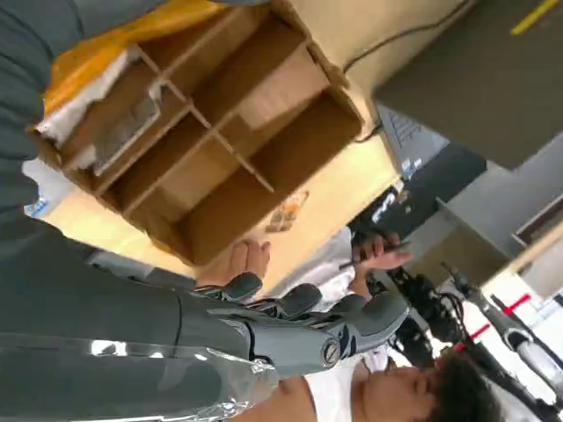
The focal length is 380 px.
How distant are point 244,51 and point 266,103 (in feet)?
0.141

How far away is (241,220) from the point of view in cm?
33.4

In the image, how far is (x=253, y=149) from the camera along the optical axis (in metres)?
0.350

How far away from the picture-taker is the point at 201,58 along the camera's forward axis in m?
0.297

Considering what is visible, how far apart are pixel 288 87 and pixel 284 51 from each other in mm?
33

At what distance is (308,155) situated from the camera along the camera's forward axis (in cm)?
32.8

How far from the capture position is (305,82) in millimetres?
306

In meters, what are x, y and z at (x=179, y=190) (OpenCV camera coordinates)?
(-0.091, -0.019, 0.346)

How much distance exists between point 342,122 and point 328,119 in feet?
0.048

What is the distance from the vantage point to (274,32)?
0.293 metres

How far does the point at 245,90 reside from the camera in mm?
281

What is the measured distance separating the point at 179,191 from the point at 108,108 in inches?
3.92

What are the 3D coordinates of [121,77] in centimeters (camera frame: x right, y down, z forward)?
(-11.2, -9.4, 27.1)

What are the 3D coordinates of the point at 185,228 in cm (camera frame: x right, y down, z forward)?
(-9.0, 1.6, 36.0)

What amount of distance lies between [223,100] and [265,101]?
0.039 metres

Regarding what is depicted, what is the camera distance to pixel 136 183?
0.299 m

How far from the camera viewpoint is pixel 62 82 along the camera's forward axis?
242 mm
